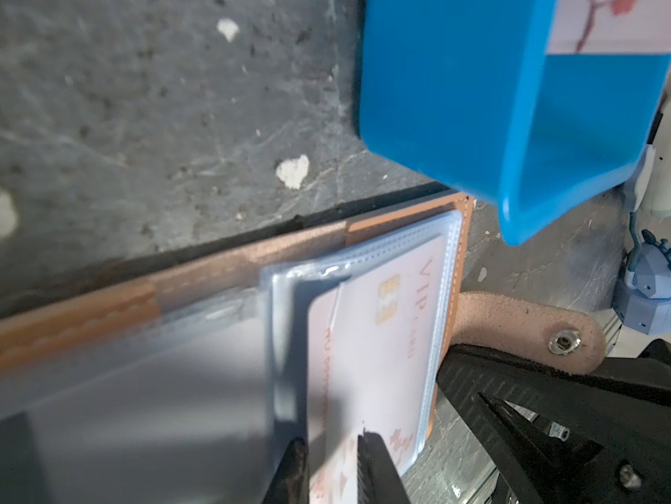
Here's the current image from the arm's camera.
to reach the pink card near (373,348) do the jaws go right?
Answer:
Yes.
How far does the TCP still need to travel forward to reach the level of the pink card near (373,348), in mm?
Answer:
Approx. 23 millimeters.
